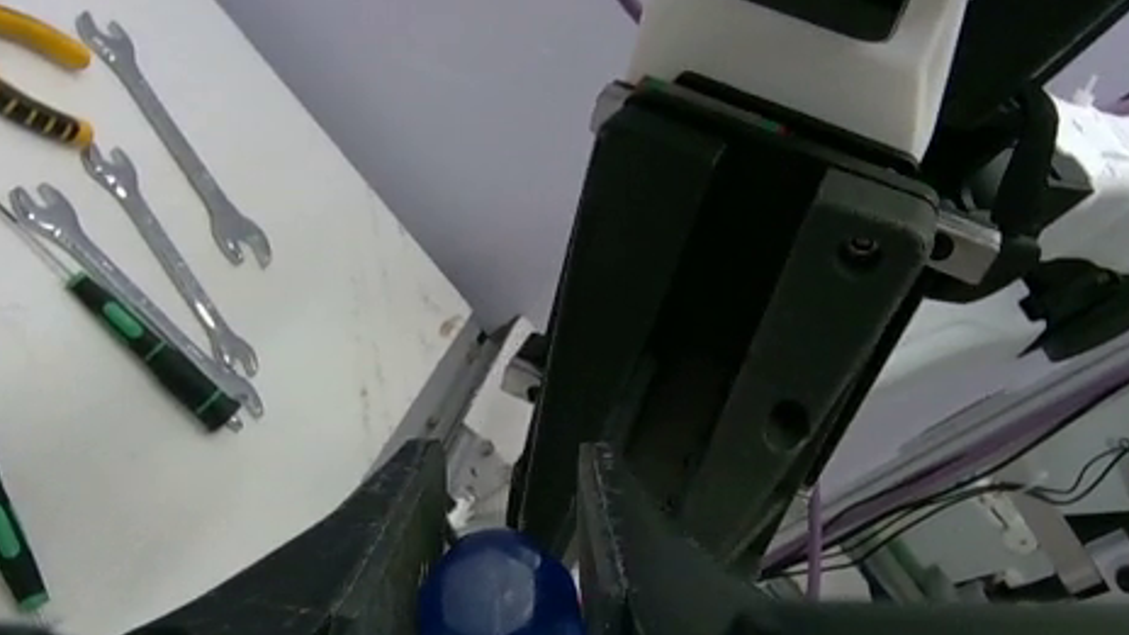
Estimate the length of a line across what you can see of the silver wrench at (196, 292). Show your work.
True span ≈ 14.8 cm
Opposite edges: (95, 145), (252, 373)
Apparent span = √((252 - 95)² + (373 - 145)²) = 277 px
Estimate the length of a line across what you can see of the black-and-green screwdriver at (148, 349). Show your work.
True span ≈ 13.5 cm
Opposite edges: (15, 231), (237, 428)
Apparent span = √((237 - 15)² + (428 - 231)²) = 297 px
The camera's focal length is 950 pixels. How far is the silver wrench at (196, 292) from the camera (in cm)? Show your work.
Depth = focal length × true span / apparent span = 950 × 14.8 / 277 = 50.8 cm
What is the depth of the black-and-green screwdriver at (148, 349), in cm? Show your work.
Depth = focal length × true span / apparent span = 950 × 13.5 / 297 = 43.2 cm
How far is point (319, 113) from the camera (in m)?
0.772
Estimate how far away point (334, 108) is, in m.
0.769
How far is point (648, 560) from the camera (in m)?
0.094
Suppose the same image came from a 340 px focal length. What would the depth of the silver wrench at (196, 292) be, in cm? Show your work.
Depth = focal length × true span / apparent span = 340 × 14.8 / 277 = 18.2 cm
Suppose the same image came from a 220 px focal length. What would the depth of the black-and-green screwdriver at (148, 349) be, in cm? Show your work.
Depth = focal length × true span / apparent span = 220 × 13.5 / 297 = 10.0 cm
